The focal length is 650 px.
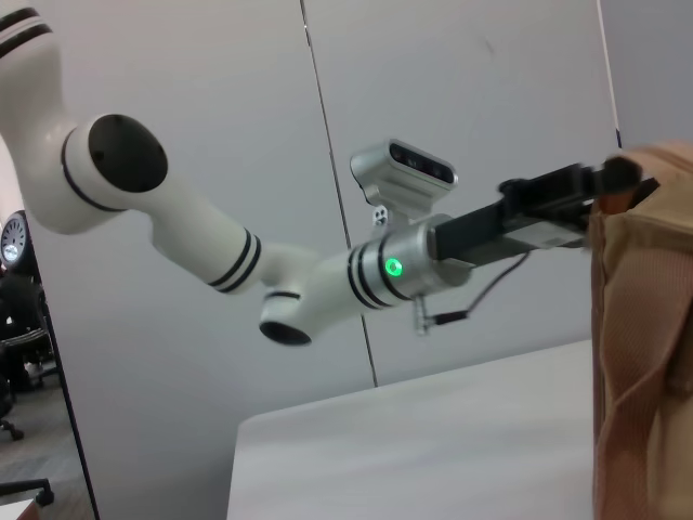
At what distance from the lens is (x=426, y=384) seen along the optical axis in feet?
2.83

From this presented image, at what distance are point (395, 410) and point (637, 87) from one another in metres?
0.53

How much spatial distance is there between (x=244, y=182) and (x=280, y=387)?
279 mm

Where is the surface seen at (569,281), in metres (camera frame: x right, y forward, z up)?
(0.305, 0.933, -0.028)

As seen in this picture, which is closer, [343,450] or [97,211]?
[97,211]

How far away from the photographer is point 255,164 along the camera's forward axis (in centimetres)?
85.6

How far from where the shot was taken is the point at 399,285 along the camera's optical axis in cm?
50.7

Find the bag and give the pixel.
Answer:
(644,347)

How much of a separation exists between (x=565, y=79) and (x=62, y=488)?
299.3cm

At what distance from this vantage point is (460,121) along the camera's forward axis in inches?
35.11

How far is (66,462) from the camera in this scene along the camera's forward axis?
132.69 inches

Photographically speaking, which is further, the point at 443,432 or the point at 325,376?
the point at 325,376

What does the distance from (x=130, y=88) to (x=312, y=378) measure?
44.2cm

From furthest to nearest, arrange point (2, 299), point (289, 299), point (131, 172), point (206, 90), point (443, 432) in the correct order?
point (2, 299)
point (206, 90)
point (443, 432)
point (289, 299)
point (131, 172)

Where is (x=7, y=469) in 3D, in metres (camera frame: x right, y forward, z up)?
(-1.796, 3.426, -1.080)

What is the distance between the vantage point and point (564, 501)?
0.50 m

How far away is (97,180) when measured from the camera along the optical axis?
49.2 cm

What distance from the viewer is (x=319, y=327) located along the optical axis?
585 mm
